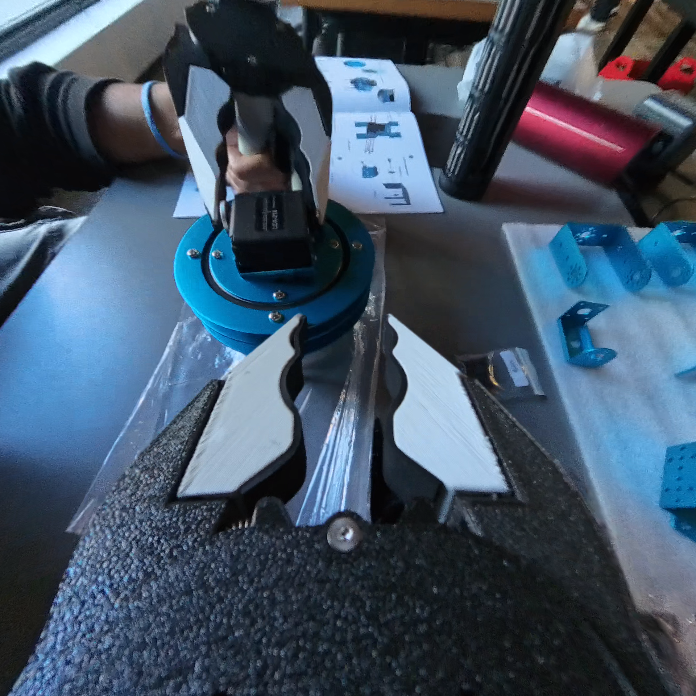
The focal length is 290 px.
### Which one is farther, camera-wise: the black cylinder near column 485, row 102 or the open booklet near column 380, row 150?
the open booklet

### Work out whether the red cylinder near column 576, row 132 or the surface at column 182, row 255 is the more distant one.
the red cylinder near column 576, row 132

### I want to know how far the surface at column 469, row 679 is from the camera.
37 mm

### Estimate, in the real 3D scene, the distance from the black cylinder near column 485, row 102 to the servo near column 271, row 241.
255 mm

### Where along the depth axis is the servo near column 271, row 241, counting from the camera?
149 mm

